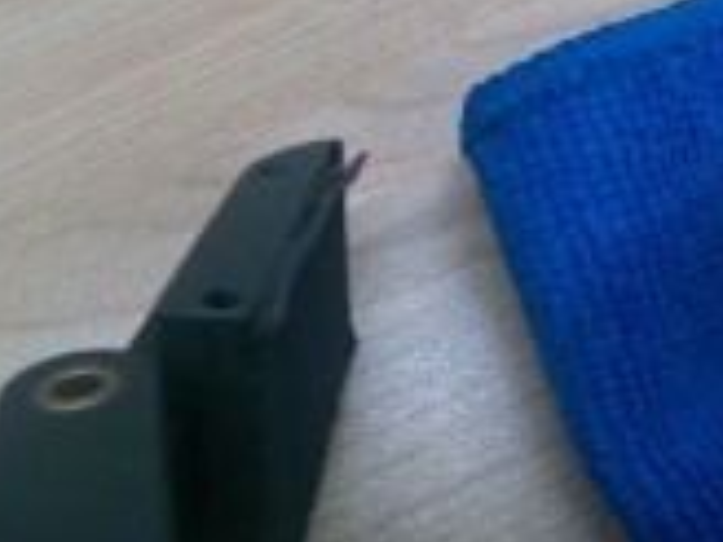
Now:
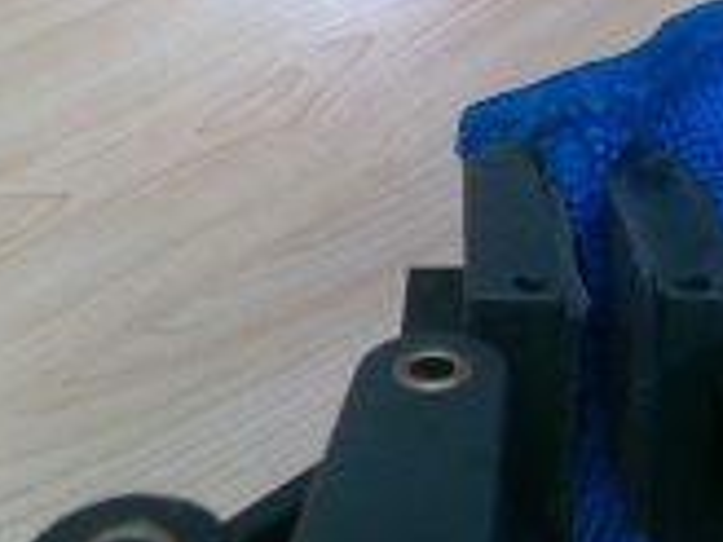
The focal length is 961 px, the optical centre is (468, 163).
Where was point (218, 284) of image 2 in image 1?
[467, 27]
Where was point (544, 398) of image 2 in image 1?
on the gripper
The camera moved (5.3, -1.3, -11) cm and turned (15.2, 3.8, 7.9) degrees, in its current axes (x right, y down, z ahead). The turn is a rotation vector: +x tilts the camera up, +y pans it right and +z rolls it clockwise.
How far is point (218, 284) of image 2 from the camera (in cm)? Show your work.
Same point in image 1: (467, 27)
Lens distortion: small
Corrected for the turn = (467, 27) rotated by (-15.2, -3.8, -7.9) degrees = (402, 289)
Shift in x = 402 - 218 = 184 px
Pixels from centre = 402 - 468 = -66 px
Depth = (focal length * move right - pixels from centre * move ahead) / shift = (961 * 5.3 - (-66) * (-11)) / 184 = (5093.3 - 726) / 184 = 4367.3 / 184 = 23.7 cm
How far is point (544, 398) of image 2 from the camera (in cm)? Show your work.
Same point in image 1: it moves with the camera, so can't triangulate
Depth ≈ 7.6 cm
